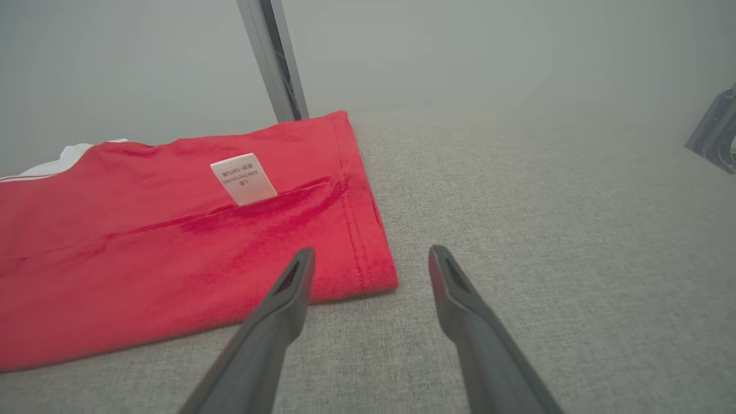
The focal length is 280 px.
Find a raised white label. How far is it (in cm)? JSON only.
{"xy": [242, 179], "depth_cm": 16.4}
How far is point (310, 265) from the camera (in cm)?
9.8
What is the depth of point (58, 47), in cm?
46.9
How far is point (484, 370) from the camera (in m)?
0.065
